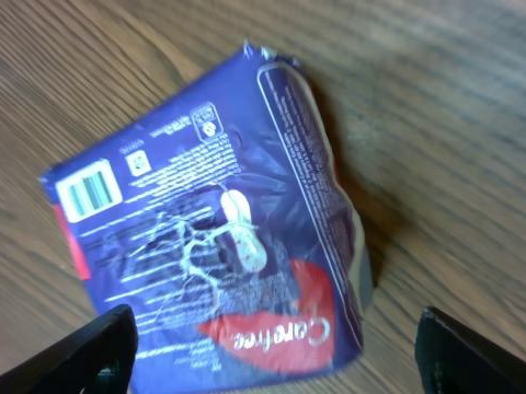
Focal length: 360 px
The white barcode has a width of 0.02 meters.
